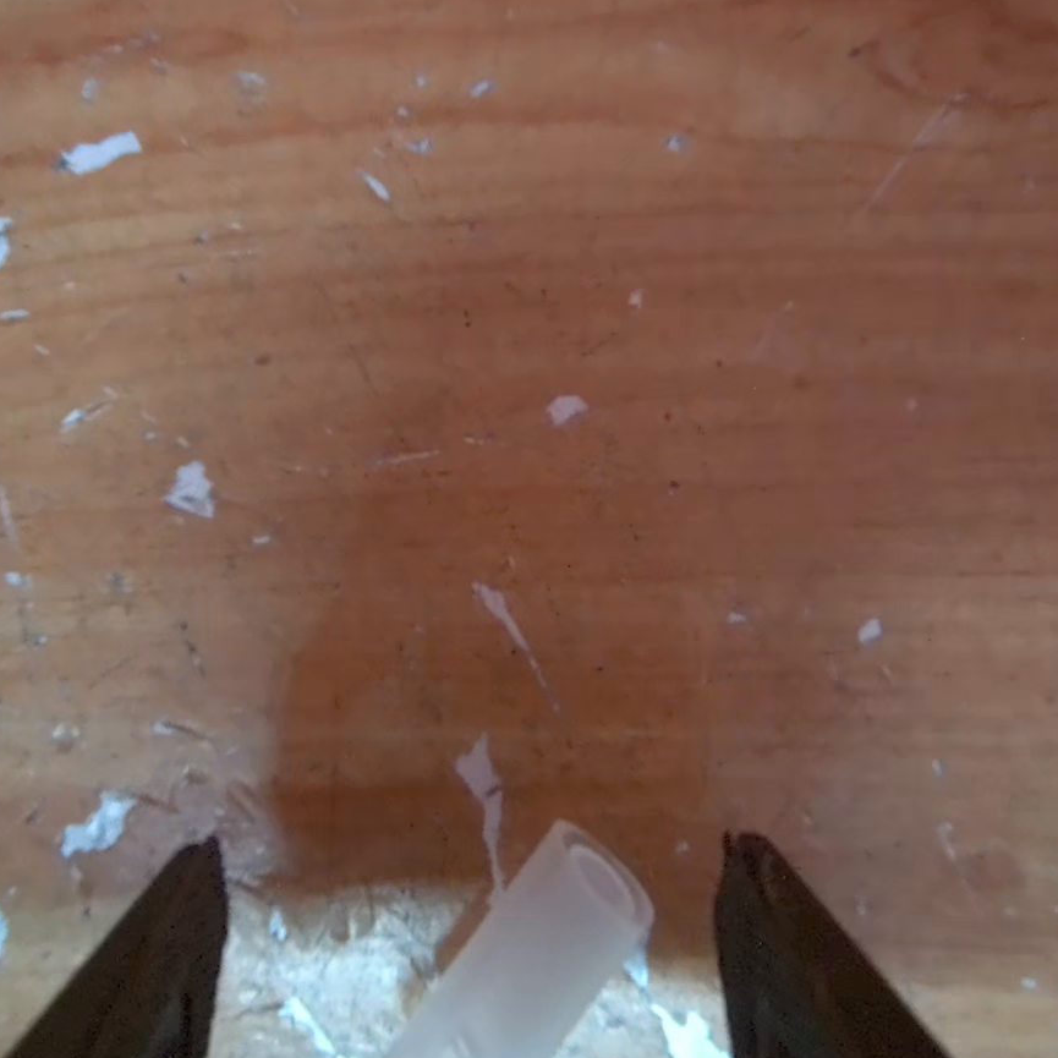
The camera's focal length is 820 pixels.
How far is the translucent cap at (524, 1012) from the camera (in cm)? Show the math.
Real size ≈ 1.7 cm
Edge pixels: (455, 960), (563, 1041)
Apparent size = sqrt((563 - 455)^2 + (1041 - 960)^2) = 135 px
Distance from the camera = focal length * real size / apparent size = 820 * 1.7 / 135 = 10.3 cm
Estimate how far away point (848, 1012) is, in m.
0.07
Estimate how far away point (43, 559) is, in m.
0.11
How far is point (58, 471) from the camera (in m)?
0.11
